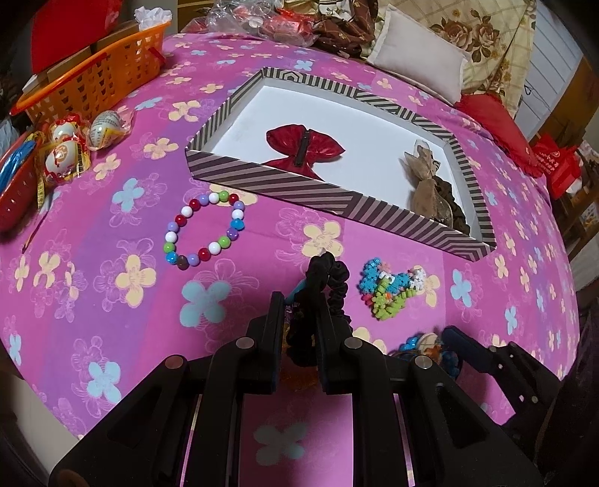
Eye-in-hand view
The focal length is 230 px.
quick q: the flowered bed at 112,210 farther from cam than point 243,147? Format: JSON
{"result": false}
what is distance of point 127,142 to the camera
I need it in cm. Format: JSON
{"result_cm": 21}
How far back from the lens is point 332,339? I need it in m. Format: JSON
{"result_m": 0.08}
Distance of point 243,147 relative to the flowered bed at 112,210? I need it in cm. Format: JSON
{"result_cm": 15}
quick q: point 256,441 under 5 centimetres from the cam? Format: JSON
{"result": false}
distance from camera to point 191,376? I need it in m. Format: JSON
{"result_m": 0.06}
